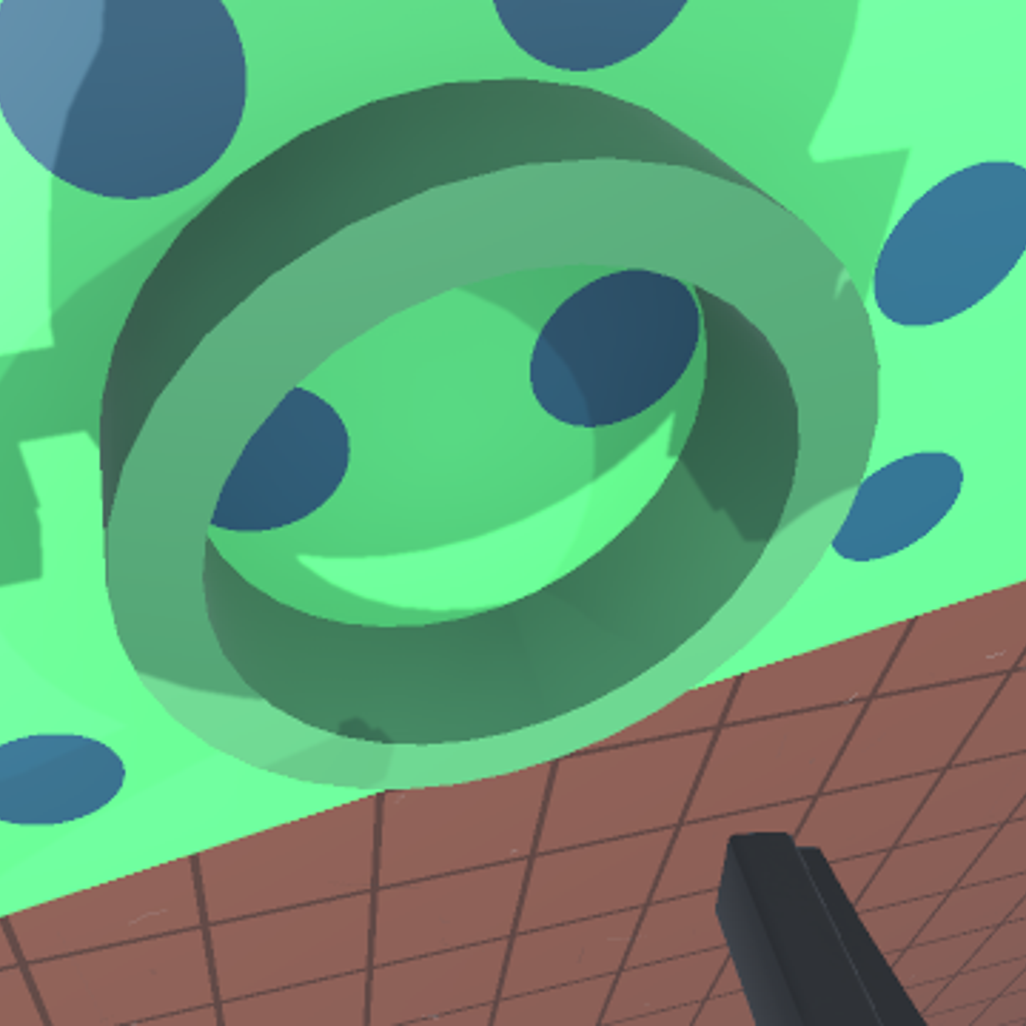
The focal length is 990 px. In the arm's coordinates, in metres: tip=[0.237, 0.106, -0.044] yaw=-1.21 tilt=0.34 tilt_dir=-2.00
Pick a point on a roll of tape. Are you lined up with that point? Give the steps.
Roll of tape: pixel (383, 249)
Going straight down, the gripper lands at: (237, 535)
Offset right in the picture ≈ 0.017 m
Offset up in the picture ≈ 0.053 m
Picture right, in the arm's axes = (cos(yaw), sin(yaw)) = (cos(-1.21), sin(-1.21)) = (0.353, -0.936)
Picture up, in the arm's axes = (-sin(yaw), cos(yaw)) = (0.936, 0.353)
Move = offset right * picture right + offset up * picture up = 0.017 * (0.353, -0.936) + 0.053 * (0.936, 0.353) = (0.056, 0.003) m
New position = tip + move = (0.237, 0.106) + (0.056, 0.003) = (0.293, 0.109) m
Distance to move = sqrt(0.056^2 + 0.003^2) = 0.056 m
Lined up (within 0.02 m)? 0.056 >= 0.02, so no
